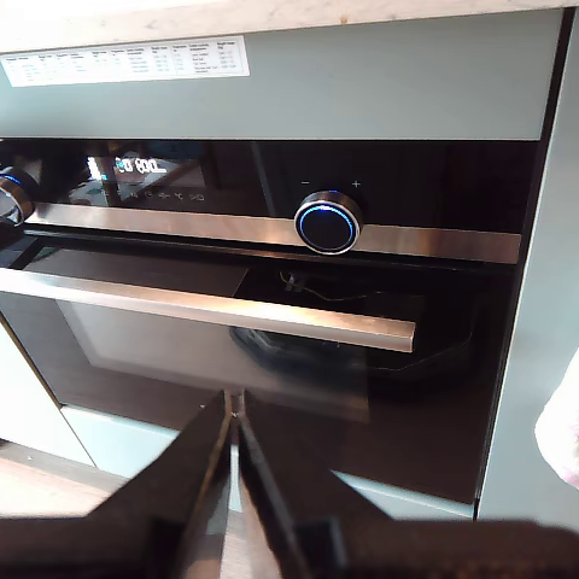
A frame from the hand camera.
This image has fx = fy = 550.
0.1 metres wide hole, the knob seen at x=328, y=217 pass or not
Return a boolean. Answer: True
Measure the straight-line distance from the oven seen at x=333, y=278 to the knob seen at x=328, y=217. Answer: 0.079 metres.
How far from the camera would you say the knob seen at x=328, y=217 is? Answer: 0.438 metres.
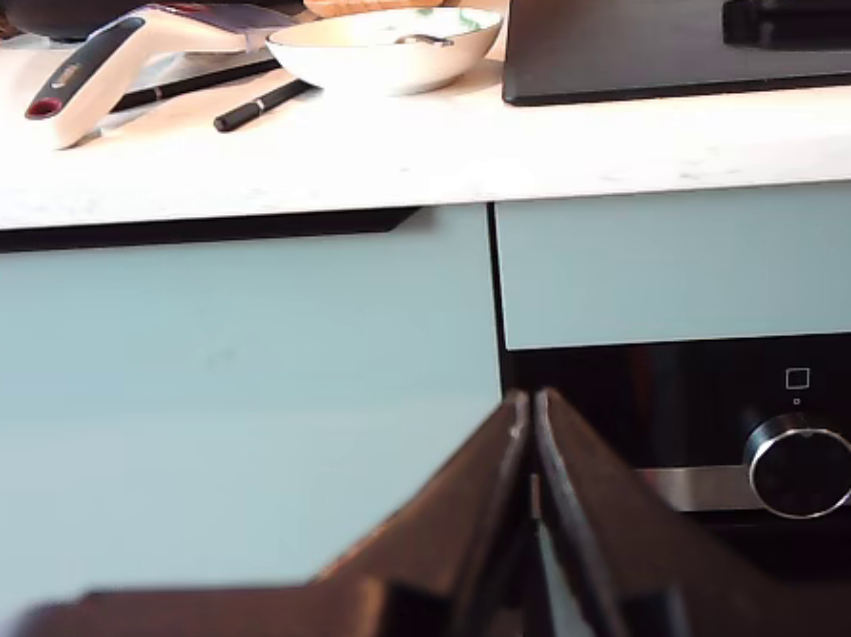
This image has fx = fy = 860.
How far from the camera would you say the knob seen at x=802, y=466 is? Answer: 0.407 metres.
